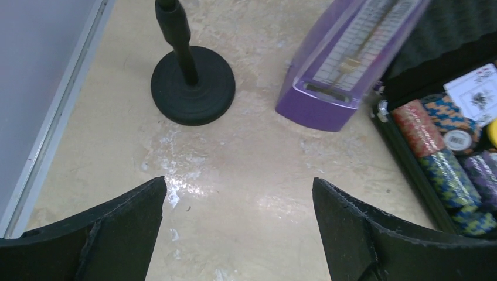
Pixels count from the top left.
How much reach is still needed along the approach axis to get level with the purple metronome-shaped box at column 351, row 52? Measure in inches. approximately 5.1in
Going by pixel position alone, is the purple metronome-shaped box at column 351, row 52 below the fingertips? no
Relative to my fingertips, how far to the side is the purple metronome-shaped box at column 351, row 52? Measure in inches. 3.8in to the right
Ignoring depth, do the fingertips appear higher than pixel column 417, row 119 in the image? no
